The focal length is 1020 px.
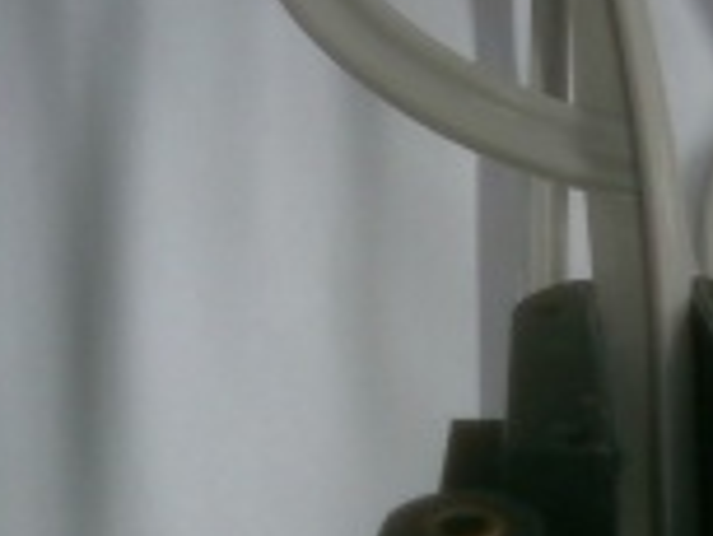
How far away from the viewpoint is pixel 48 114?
0.211 meters

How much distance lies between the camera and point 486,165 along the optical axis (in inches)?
9.74

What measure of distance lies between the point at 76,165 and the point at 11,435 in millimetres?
53

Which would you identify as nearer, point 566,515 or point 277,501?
point 566,515

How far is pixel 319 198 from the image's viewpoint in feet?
0.744

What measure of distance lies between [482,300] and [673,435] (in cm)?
15.1

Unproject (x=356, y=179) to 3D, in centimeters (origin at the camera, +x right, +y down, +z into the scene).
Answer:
(0.1, -2.0, 23.2)

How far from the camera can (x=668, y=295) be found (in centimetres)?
8.8

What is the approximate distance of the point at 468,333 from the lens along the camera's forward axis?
0.230 metres

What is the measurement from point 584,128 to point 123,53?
0.148 m

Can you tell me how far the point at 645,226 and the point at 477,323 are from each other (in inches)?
5.61

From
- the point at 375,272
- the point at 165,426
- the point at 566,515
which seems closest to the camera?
the point at 566,515

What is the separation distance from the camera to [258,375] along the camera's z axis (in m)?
0.208

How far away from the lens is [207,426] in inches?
7.90

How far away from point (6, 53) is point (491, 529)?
173mm

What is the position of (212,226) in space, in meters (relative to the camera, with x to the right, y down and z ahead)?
(-0.028, -0.008, 0.215)

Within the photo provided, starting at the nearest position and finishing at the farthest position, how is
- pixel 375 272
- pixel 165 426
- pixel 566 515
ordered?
1. pixel 566 515
2. pixel 165 426
3. pixel 375 272

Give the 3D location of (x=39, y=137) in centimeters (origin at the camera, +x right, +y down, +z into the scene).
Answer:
(-5.9, -2.5, 20.8)

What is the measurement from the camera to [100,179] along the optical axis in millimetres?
210

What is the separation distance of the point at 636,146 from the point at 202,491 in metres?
0.129

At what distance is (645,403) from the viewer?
8.5 cm
